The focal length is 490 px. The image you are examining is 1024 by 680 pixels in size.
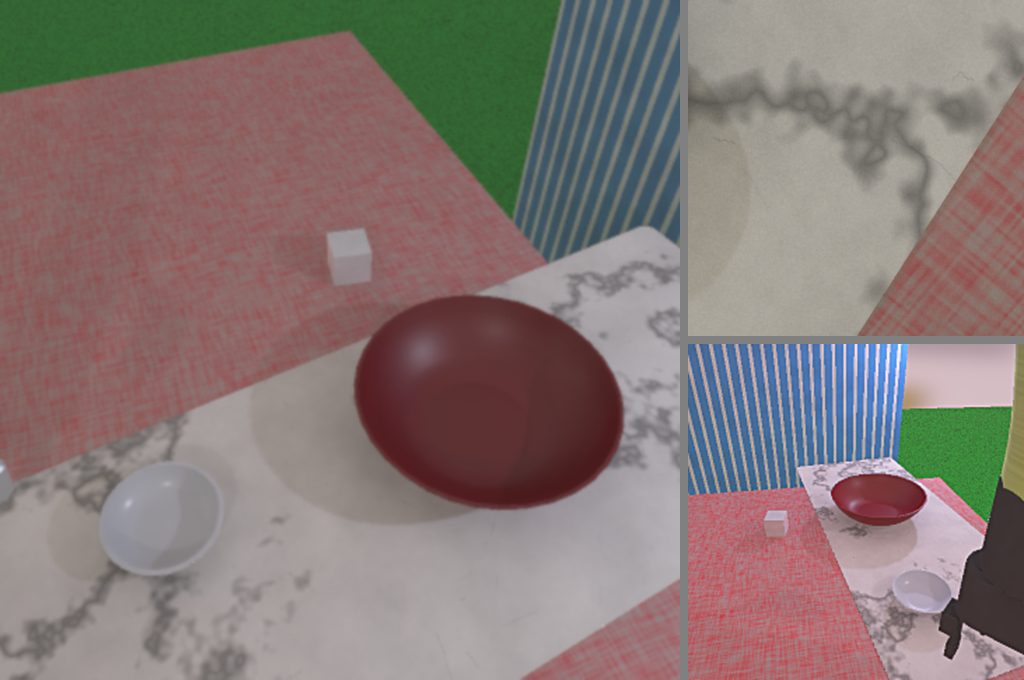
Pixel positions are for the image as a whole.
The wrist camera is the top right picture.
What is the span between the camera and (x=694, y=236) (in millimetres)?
154

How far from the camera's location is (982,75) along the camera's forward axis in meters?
0.15

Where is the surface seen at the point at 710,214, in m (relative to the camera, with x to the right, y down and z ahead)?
(-0.045, 0.014, 0.153)

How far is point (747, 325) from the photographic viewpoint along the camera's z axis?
15.8cm

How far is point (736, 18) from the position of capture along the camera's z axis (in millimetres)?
147

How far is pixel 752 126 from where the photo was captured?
15.0 cm

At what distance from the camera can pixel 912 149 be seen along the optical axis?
0.15 metres

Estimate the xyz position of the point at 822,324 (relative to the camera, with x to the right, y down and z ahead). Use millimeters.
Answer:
(-11, 51, 158)

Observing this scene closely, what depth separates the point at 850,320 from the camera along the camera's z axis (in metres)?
0.16

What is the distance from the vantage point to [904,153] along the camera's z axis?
0.15m

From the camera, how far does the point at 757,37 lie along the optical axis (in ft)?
0.48
